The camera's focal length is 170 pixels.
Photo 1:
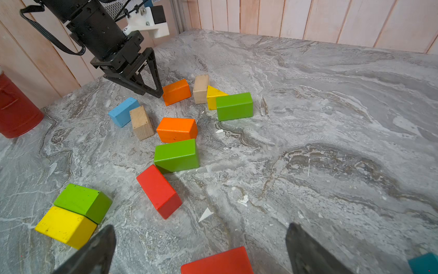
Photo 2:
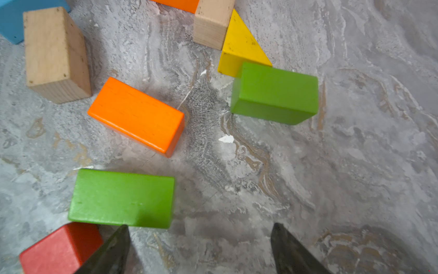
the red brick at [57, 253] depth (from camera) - 9.0 cm
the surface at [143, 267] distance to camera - 12.0 cm
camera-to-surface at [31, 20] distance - 11.5 cm
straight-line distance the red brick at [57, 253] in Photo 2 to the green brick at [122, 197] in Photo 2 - 4.3 cm
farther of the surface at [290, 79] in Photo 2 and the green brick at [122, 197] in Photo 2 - the surface at [290, 79] in Photo 2
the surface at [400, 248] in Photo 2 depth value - 15.6 cm
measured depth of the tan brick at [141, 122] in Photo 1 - 29.5 cm
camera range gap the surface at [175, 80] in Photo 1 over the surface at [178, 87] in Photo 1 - 7.9 cm
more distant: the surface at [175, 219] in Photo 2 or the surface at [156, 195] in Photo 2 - the surface at [175, 219] in Photo 2
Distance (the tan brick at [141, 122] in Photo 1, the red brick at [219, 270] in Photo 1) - 23.9 cm
